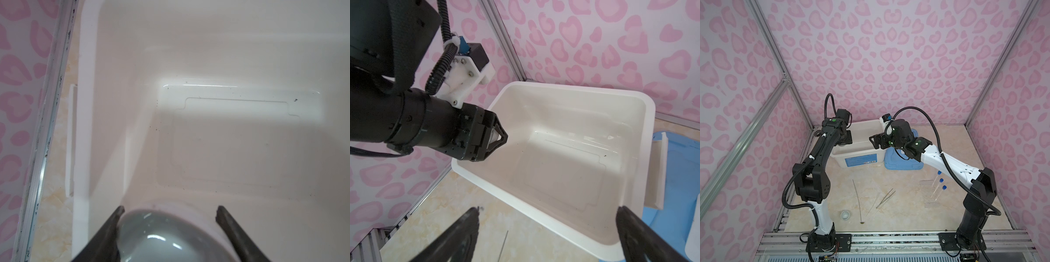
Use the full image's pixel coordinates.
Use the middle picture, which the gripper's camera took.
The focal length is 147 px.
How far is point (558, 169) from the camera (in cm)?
39.5
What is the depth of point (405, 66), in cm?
11.3
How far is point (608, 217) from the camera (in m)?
0.310
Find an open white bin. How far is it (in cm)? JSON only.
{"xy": [649, 108], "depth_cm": 22.8}
